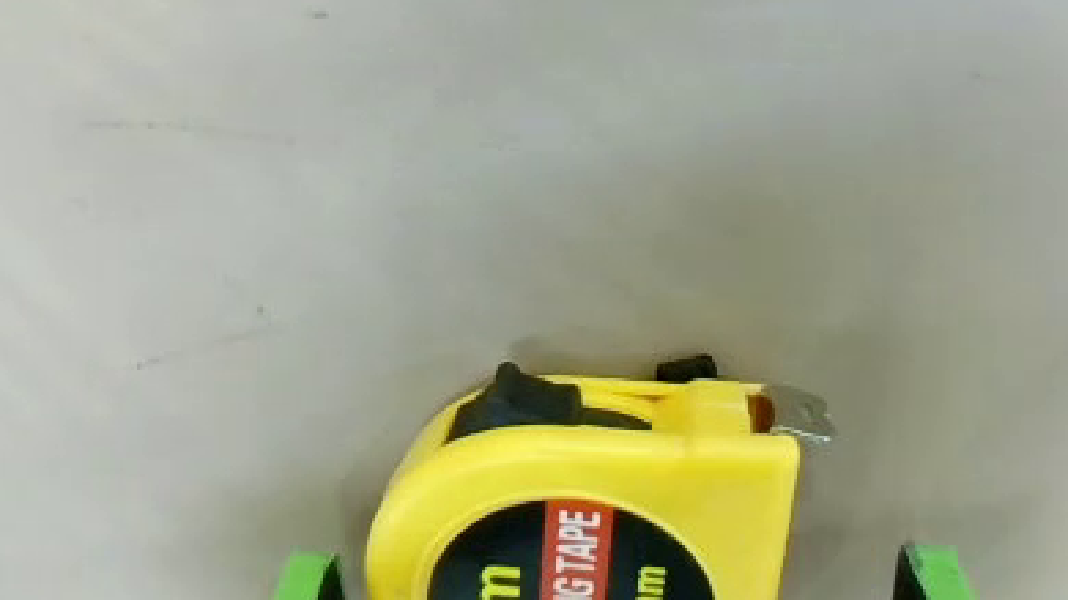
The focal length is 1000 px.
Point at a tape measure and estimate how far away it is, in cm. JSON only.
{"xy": [573, 554], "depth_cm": 12.5}
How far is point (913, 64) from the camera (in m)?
0.126
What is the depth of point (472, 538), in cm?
12.6
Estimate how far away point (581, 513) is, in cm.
12.3
